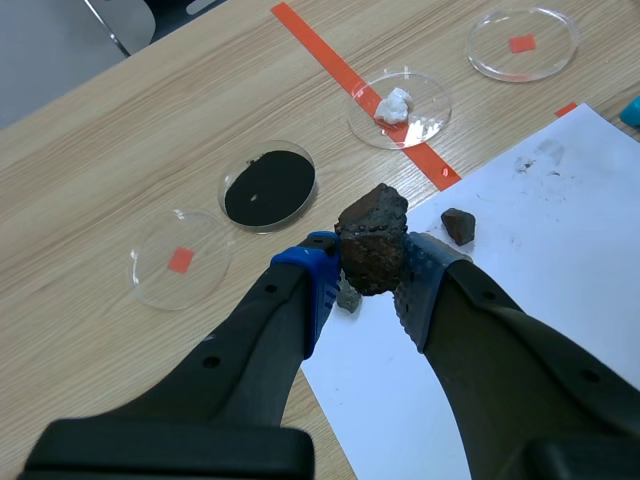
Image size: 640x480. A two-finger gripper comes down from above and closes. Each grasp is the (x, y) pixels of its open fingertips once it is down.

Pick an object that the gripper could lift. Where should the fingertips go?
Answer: [[434, 242], [483, 212]]

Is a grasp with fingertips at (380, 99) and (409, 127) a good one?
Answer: Yes

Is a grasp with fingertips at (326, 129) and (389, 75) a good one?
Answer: No

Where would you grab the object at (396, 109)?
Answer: [[375, 101], [420, 121]]

